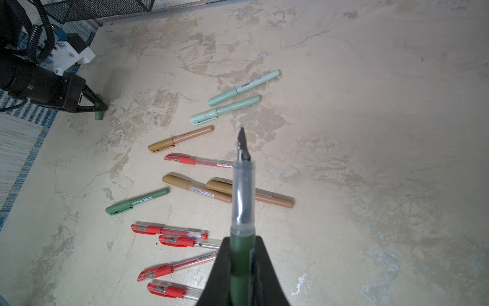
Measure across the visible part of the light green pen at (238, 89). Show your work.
Physical span: about 13.9 cm
Edge pixels: (208, 103), (279, 72)
Apparent span = sqrt((279 - 208)^2 + (103 - 72)^2) = 77 px
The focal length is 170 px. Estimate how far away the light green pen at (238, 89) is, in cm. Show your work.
Distance = focal length * physical span / apparent span = 170 * 13.9 / 77 = 30.7 cm
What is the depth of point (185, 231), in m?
0.278
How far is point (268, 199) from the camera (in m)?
0.248
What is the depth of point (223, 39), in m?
0.375
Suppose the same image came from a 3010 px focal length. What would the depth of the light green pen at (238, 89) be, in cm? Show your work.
Distance = focal length * physical span / apparent span = 3010 * 13.9 / 77 = 543.4 cm
